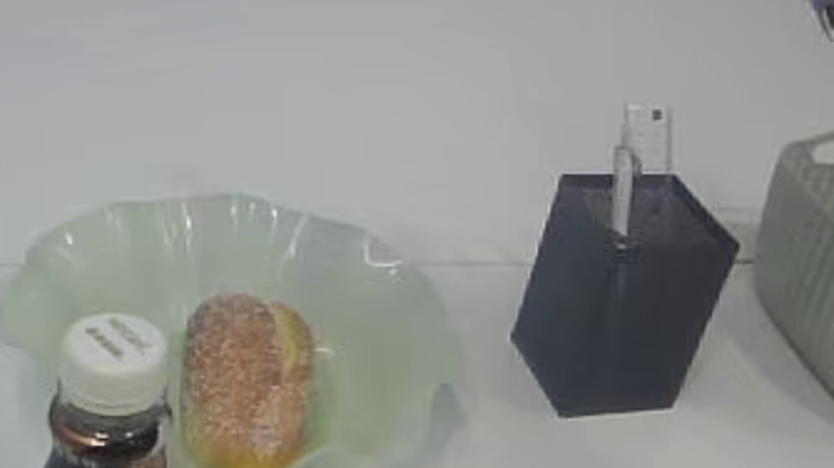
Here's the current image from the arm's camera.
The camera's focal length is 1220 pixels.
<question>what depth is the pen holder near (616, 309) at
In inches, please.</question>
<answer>Estimated at 24.2 in.</answer>
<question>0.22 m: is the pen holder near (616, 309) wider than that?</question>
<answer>no</answer>
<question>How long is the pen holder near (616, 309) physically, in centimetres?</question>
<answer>Around 13.4 cm long.</answer>
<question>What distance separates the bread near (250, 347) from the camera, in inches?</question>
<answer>About 21.6 in from the camera.</answer>
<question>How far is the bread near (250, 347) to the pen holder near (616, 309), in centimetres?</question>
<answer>Around 18.9 cm, point to point.</answer>
